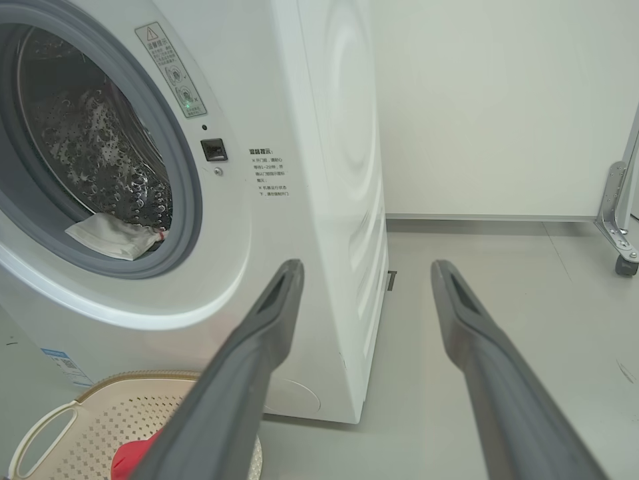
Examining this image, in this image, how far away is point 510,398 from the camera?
0.059 metres

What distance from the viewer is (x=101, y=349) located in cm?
55.8

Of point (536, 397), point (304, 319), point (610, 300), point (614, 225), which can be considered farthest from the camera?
point (614, 225)

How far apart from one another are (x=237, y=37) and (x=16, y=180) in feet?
1.328

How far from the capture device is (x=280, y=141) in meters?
0.294

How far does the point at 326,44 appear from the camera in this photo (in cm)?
34.9

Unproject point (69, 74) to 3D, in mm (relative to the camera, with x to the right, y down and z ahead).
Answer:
(-358, -237, 507)

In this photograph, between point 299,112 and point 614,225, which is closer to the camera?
point 299,112

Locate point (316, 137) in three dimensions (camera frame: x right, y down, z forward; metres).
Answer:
(-0.004, -0.099, 0.327)

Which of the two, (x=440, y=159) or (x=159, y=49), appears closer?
(x=159, y=49)

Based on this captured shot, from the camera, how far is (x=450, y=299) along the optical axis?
0.301 feet

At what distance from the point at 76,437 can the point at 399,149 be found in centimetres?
90.5

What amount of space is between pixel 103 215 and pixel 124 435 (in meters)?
0.369

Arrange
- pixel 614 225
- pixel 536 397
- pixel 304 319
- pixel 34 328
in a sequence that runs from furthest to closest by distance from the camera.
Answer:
pixel 614 225 → pixel 34 328 → pixel 304 319 → pixel 536 397

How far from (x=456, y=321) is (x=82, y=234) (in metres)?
0.577

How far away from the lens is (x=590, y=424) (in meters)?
0.451

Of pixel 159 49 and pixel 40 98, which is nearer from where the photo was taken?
pixel 159 49

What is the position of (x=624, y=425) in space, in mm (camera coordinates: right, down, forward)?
(484, 294, 437)

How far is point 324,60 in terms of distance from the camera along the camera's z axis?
0.346 metres

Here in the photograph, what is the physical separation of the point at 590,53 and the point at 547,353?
658 millimetres

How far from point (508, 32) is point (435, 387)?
77.5 cm

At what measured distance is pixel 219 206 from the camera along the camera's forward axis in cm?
37.0

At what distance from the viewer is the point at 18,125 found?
46.4 cm
